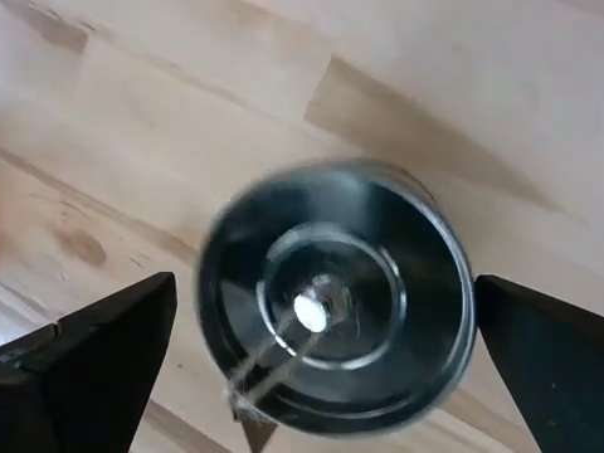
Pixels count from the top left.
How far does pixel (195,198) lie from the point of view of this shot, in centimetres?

23.8

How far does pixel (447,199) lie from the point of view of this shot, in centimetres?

20.2

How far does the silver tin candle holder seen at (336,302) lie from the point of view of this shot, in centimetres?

12.7

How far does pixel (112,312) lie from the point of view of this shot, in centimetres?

8.0

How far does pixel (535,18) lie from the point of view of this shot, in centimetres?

18.2

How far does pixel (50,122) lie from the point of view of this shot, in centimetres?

25.7

